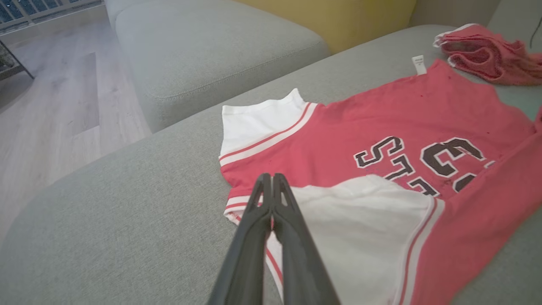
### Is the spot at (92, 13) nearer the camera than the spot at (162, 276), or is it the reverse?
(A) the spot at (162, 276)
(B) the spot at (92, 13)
(A)

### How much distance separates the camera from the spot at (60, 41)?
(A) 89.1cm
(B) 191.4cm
(B)

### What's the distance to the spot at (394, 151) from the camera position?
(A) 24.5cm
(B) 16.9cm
(A)

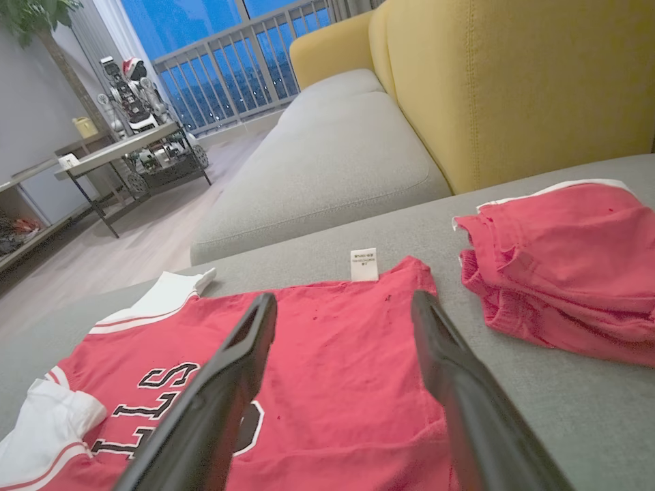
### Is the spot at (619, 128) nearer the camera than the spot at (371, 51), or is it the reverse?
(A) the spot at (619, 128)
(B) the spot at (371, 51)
(A)

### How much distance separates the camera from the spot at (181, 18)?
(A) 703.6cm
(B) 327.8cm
(B)

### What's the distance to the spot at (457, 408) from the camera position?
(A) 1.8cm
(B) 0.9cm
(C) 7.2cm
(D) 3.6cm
(C)

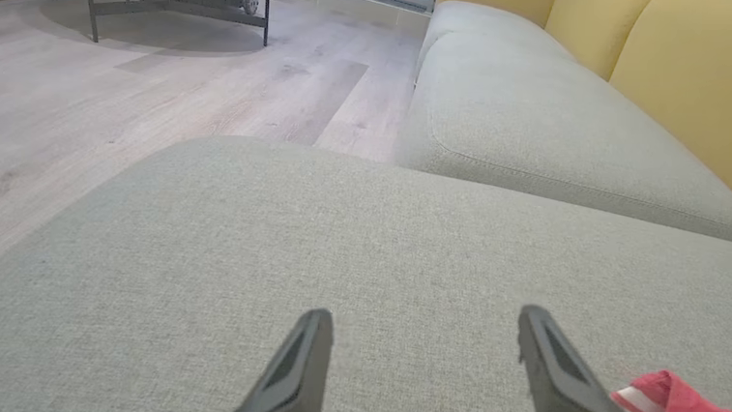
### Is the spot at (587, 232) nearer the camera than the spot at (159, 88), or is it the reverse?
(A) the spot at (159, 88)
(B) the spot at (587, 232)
(B)

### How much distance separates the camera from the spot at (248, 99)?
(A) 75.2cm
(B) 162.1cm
(B)

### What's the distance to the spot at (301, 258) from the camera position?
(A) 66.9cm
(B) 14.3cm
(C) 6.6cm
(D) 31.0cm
(D)

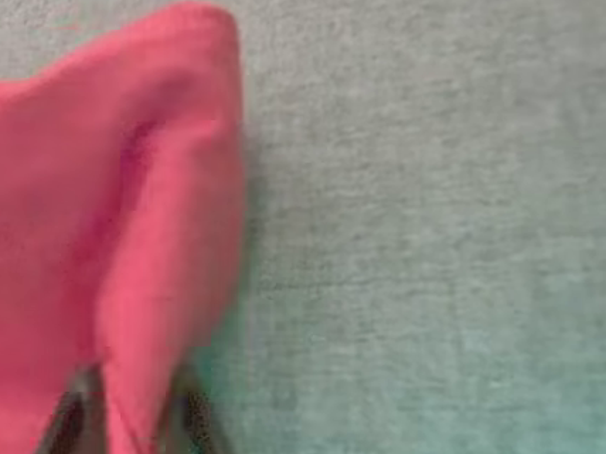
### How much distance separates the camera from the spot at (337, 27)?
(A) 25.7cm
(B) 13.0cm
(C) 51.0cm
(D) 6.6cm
(B)

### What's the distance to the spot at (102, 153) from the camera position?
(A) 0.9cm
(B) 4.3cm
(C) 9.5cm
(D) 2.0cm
(C)

